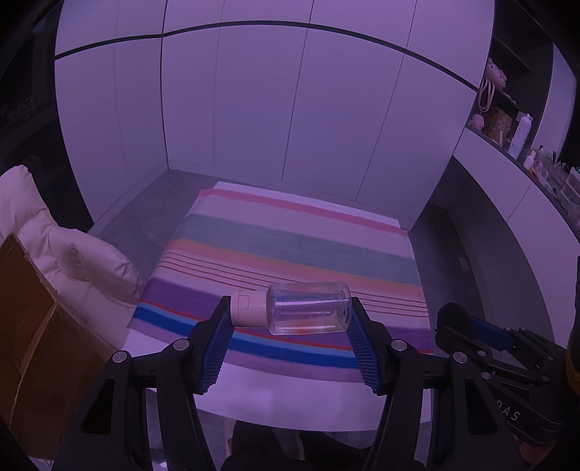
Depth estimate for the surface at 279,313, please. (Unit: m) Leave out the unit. 0.104
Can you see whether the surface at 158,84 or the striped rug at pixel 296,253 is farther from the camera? surface at 158,84
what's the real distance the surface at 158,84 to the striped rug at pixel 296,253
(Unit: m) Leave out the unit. 1.432
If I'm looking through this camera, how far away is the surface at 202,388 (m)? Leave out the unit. 0.062
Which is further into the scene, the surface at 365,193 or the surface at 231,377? surface at 365,193
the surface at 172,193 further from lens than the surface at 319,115 yep
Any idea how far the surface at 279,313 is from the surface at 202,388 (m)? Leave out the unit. 0.052
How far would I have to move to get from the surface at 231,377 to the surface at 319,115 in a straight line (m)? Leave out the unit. 1.150
